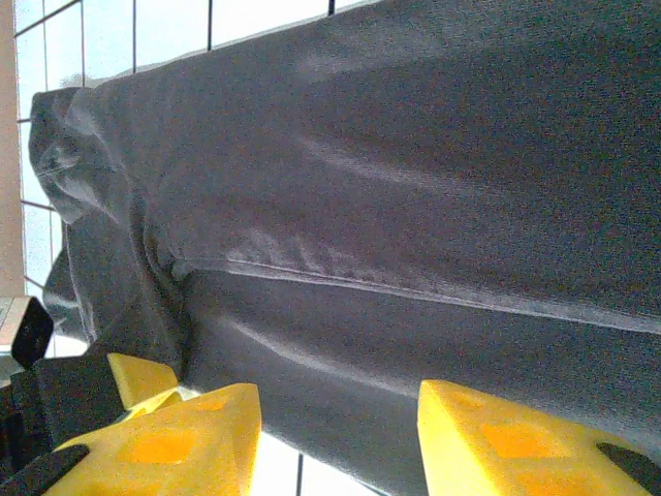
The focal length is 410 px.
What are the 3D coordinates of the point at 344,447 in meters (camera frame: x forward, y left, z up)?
(0.205, -0.007, -0.099)

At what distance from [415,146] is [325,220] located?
5.5 cm

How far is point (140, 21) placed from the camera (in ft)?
1.006

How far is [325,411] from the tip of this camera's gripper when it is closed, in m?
0.125

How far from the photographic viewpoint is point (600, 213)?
0.132m

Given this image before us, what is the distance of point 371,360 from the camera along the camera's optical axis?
7.37 inches

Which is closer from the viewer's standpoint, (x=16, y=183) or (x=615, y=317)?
(x=615, y=317)

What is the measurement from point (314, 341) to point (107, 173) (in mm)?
232

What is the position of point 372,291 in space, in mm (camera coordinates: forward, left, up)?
(190, -20, -18)

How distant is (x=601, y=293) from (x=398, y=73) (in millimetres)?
115

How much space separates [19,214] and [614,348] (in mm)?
660

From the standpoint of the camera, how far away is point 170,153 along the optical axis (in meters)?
0.266

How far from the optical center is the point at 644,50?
12.1 cm

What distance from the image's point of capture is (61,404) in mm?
201

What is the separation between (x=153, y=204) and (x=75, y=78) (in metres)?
0.223

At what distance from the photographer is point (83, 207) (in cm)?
35.9

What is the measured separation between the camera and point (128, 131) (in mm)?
298

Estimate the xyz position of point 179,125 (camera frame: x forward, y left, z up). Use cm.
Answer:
(26.4, 9.8, 8.2)

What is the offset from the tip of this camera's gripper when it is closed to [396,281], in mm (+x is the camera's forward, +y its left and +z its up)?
(84, -27, 22)

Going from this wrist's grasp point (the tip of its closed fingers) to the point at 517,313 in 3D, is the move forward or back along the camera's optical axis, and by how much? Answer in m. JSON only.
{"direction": "forward", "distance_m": 0.057}

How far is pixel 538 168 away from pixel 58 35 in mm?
478

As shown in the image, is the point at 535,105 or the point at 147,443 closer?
the point at 147,443

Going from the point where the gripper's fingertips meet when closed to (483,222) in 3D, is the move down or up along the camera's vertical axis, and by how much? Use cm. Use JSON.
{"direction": "up", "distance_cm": 4.6}

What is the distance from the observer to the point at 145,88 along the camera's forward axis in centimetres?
29.1

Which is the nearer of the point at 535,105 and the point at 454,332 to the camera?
the point at 535,105

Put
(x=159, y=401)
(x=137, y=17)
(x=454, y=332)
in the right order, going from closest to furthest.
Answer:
(x=454, y=332) → (x=159, y=401) → (x=137, y=17)

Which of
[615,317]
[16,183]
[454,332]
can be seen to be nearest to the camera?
[615,317]
